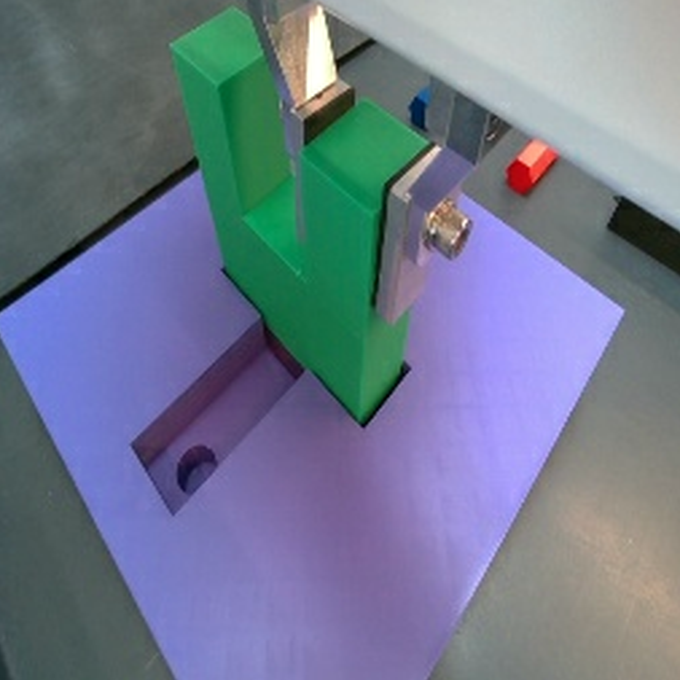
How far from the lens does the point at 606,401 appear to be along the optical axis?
0.253 metres

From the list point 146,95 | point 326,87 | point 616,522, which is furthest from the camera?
point 146,95

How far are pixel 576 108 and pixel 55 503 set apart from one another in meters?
0.261

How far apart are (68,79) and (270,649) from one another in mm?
314

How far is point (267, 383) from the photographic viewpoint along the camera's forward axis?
21.8cm

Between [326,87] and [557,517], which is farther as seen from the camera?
[557,517]

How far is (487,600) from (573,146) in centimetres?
18.4

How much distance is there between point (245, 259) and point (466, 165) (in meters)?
0.117

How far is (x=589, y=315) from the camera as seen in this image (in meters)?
0.214

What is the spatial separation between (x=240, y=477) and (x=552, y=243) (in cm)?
26.3

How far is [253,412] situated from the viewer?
211mm

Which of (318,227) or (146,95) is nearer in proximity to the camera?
(318,227)

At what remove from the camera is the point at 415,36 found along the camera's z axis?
7.3 cm

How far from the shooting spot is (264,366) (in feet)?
0.731

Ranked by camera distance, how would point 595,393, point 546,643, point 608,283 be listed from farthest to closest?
point 608,283 > point 595,393 > point 546,643

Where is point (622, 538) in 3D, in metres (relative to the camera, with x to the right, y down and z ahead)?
(0.145, 0.077, 0.217)

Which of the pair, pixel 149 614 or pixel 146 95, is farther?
pixel 146 95

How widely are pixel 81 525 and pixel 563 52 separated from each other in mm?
250

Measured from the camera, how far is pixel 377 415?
187mm

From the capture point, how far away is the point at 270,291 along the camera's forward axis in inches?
7.66

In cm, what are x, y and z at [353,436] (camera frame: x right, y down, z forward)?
(0.6, 3.1, 18.2)

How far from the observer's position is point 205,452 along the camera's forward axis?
20.5 centimetres

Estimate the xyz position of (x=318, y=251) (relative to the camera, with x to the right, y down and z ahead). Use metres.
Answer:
(-0.008, -0.023, 0.147)
